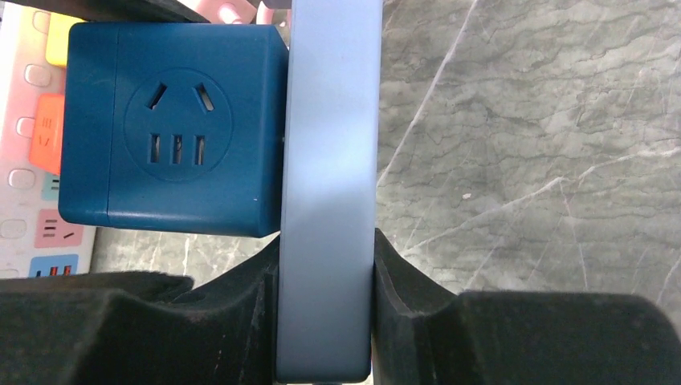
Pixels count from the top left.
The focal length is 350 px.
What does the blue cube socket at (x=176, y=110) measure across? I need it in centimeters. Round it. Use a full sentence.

The width of the blue cube socket at (x=176, y=110) is 6 cm.

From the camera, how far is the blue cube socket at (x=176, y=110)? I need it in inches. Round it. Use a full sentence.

Measured from the camera, the blue cube socket at (x=176, y=110) is 4 in away.

